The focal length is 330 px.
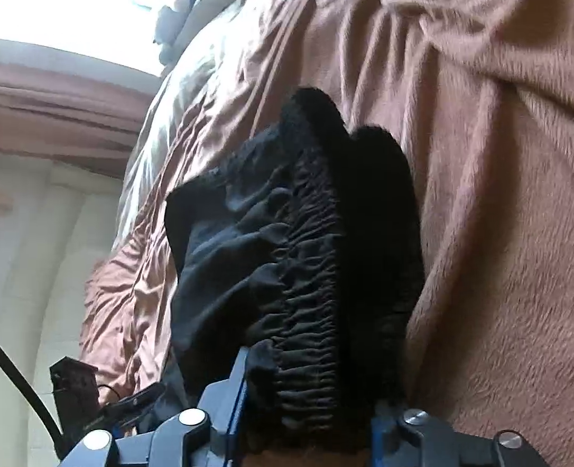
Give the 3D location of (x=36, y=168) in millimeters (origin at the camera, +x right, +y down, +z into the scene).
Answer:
(-1335, -399, 1389)

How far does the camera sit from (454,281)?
107 millimetres

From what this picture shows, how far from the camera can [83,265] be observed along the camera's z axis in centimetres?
122.9

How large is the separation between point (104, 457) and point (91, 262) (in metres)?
1.438

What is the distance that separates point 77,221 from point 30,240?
0.838 feet

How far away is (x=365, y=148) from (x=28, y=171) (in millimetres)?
1893

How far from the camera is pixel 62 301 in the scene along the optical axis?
3.591ft

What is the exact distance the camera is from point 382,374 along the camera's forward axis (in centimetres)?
9.1

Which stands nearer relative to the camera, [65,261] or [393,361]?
[393,361]

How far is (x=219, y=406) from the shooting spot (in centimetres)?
8.2

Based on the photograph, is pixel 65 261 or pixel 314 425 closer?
pixel 314 425

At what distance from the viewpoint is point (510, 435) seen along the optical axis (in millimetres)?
58

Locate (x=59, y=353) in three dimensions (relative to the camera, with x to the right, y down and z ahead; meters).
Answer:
(-0.855, 0.405, 0.966)

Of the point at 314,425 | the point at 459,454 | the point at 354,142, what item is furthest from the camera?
the point at 354,142

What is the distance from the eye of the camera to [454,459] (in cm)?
5.4

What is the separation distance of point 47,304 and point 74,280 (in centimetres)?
16.0

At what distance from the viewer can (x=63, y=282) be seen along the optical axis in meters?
1.145
